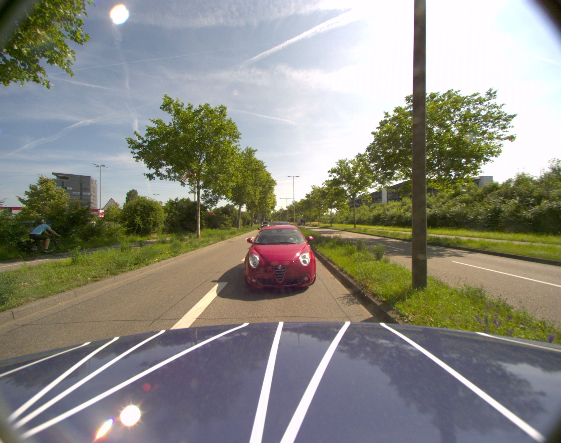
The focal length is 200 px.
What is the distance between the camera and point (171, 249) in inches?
422

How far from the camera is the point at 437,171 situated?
13865 mm

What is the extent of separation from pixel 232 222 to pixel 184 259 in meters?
43.7

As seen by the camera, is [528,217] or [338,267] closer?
[338,267]

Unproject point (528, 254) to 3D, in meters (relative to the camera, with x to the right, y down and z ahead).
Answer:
(10.26, 1.30, 8.19)

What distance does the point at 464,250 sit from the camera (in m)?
10.3

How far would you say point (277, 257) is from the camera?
4.49 metres

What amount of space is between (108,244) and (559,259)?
24.1 meters

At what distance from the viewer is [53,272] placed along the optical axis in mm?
5984

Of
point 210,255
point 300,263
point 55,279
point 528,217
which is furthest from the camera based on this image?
point 528,217

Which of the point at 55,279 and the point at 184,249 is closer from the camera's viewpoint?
the point at 55,279

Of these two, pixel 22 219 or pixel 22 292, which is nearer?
pixel 22 292

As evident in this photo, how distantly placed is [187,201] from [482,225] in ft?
122

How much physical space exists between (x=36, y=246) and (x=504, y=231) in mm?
34618

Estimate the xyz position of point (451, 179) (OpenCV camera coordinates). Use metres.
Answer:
(11.82, -3.06, 13.68)

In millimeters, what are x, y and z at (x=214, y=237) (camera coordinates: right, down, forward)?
(-6257, 1257, 18370)

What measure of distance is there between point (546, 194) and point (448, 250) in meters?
17.4

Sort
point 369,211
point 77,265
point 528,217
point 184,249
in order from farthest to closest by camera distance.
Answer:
point 369,211, point 528,217, point 184,249, point 77,265

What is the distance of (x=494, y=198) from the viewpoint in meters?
23.2

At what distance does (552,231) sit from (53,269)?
102 ft

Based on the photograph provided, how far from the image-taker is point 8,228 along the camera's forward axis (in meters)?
10.1

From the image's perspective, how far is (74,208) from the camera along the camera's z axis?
1331cm

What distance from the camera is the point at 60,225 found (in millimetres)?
12593
